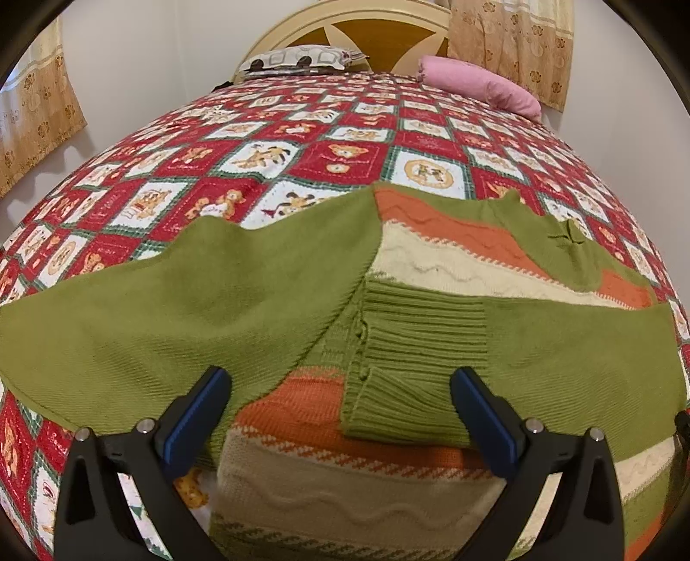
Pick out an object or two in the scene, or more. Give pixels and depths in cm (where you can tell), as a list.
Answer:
- small knitted sweater (258, 294): 12.3 cm
- cream headboard (380, 30)
- pink pillow (479, 84)
- patterned pillow (301, 59)

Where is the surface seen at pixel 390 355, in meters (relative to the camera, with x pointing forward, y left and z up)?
(0.103, -0.018, -0.030)

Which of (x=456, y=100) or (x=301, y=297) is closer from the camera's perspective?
(x=301, y=297)

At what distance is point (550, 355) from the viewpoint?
0.106 m

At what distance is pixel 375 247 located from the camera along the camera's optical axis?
13.5cm

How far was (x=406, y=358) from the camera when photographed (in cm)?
10.2

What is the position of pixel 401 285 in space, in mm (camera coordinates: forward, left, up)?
(125, -27, -2)

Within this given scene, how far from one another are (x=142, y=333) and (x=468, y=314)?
16.5 cm

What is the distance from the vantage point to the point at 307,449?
76 millimetres

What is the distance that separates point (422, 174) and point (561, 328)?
0.599 feet

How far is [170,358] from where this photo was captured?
0.094 m

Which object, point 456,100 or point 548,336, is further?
point 456,100

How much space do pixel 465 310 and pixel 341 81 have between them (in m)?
0.960

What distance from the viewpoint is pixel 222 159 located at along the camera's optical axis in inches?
10.16

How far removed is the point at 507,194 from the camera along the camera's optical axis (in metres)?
0.200

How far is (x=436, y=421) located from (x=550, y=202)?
12.02 inches

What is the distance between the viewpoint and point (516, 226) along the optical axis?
180 millimetres

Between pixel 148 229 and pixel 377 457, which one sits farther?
pixel 148 229
